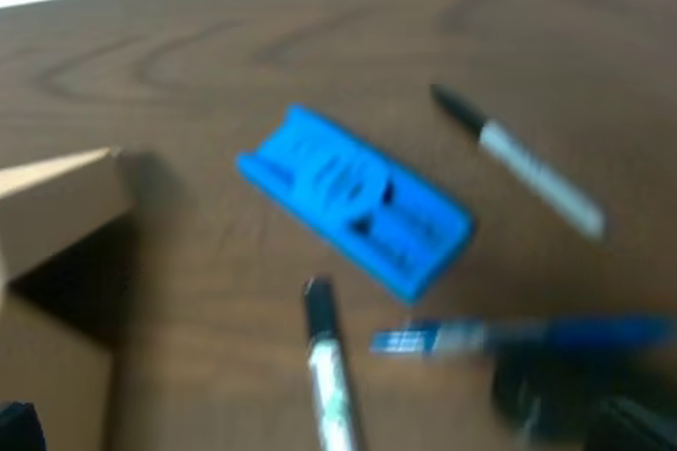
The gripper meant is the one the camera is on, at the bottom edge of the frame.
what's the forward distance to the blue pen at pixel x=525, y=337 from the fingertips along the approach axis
17 cm.
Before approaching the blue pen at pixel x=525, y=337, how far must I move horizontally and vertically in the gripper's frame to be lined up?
Right by 11 cm and down by 9 cm.
